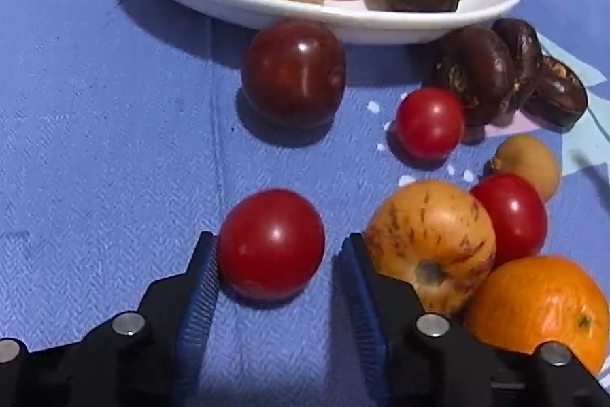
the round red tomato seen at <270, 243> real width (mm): 29
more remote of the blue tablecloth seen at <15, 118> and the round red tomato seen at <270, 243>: blue tablecloth
